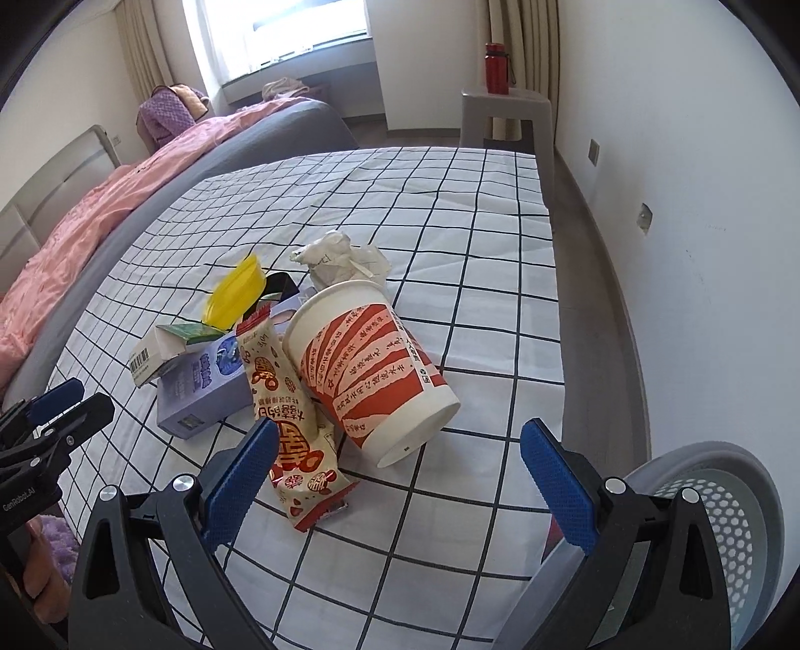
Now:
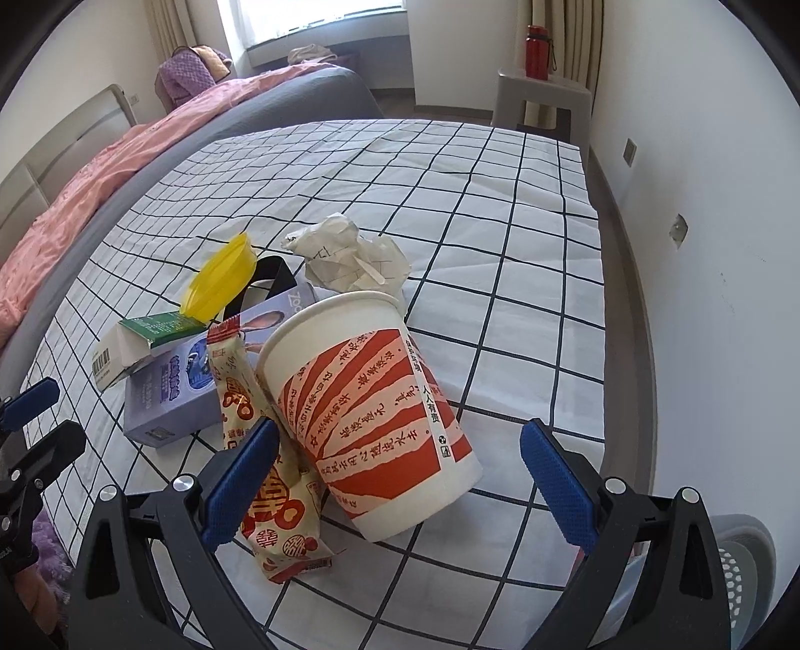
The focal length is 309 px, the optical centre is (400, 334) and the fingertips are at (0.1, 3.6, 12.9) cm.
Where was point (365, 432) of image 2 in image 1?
[367, 368]
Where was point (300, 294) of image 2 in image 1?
[307, 295]
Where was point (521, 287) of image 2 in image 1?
[484, 277]
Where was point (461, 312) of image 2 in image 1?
[435, 300]
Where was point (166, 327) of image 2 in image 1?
[195, 331]
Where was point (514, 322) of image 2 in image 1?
[480, 304]
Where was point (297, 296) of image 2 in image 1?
[305, 296]
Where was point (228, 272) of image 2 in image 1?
[243, 287]
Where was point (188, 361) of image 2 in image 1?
[217, 356]
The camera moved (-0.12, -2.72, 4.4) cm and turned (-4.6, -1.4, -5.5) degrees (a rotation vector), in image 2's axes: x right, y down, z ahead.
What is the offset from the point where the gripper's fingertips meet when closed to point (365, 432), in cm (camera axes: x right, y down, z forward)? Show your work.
In image 1: (367, 368)
Lens distortion: small
With the camera's turn undone = (367, 368) rotated by (4.6, 1.4, 5.5) degrees = (373, 340)
Parallax in y = 340 − 432 = -92 px
Pixels from centre = 340 − 334 = 6 px
Depth = (focal length × move down − pixels from centre × move ahead) ÷ parallax = (309 × (-2.72) − 6 × 4.4) ÷ (-92) = (-840.48 − 26.4) ÷ (-92) = -866.88 ÷ (-92) = 9.4 cm
Right of the camera = (x − centre x) × depth ÷ focal length = (365 − 400) × 9.4 ÷ 309 = -1.1 cm
Down from the camera = (y − centre y) × depth ÷ focal length = (432 − 334) × 9.4 ÷ 309 = 3.0 cm
Offset = (right, down, depth) − fingertips = (-1.1, 3.0, 9.4) − (0.1, 3.6, 12.9) = (-1.2, -0.6, -3.5) cm
Between the fingers? maybe
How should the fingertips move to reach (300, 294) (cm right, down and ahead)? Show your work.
In image 1: (307, 295)
Lens distortion: small
With the camera's turn undone = (307, 295) rotated by (4.6, 1.4, 5.5) degrees = (319, 261)
Parallax in y = 261 − 294 = -33 px
Pixels from centre = 261 − 334 = -73 px
Depth = (focal length × move down − pixels from centre × move ahead) ÷ parallax = (309 × (-2.72) − (-73) × 4.4) ÷ (-33) = (-840.48 − (-321.2)) ÷ (-33) = -519.28 ÷ (-33) = 15.7 cm
Right of the camera ≈ -5.4 cm
Down from the camera ≈ -2.1 cm
Offset = (right, down, depth) − fingertips = (-5.4, -2.1, 15.7) − (0.1, 3.6, 12.9) = (-5.5, -5.7, 2.8) cm
Between the fingers? no
